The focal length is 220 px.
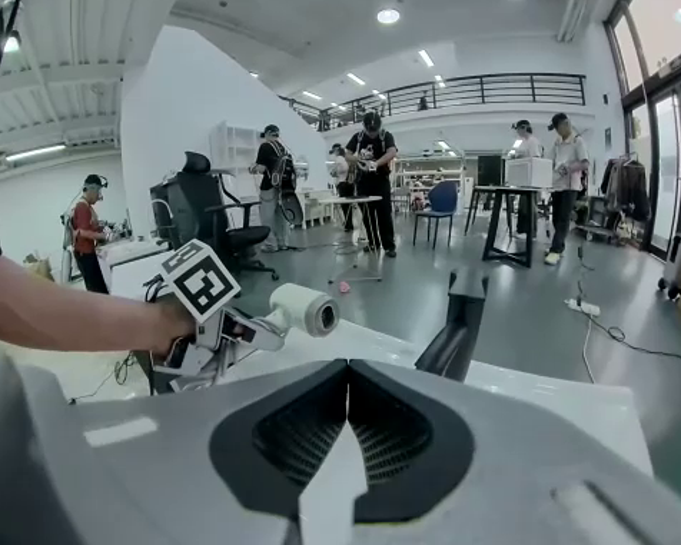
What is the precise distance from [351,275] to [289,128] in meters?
3.63

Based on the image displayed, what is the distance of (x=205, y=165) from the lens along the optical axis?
158.0 centimetres

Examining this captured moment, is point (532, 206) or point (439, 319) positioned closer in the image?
point (439, 319)

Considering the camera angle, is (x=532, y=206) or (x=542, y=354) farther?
(x=532, y=206)

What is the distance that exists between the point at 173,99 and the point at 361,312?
3.34 meters

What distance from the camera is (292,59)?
16.242 ft

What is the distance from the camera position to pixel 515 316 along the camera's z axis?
106.2cm

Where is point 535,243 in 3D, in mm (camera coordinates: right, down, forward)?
(2630, -338, 2276)

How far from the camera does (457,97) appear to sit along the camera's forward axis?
3963 millimetres

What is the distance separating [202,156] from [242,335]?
1971 mm

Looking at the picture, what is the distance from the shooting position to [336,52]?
4.52 meters

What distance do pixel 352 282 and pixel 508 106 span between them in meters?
5.42

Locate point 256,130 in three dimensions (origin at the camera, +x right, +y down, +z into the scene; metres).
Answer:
(-1.387, -2.268, 2.974)

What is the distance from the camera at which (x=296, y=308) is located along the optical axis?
342mm

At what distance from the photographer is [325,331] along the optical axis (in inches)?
13.55

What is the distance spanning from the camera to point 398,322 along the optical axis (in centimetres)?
118.3

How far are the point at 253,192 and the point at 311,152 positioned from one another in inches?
79.02

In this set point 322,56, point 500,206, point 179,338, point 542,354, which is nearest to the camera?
point 179,338

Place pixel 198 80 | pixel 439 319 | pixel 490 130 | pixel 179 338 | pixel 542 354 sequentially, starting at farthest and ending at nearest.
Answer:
1. pixel 490 130
2. pixel 198 80
3. pixel 439 319
4. pixel 542 354
5. pixel 179 338

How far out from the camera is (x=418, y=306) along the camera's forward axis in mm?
1301

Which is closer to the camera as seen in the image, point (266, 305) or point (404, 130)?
point (266, 305)

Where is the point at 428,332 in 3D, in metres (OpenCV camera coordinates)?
(0.457, 0.321, 1.071)

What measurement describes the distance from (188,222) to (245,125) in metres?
2.43
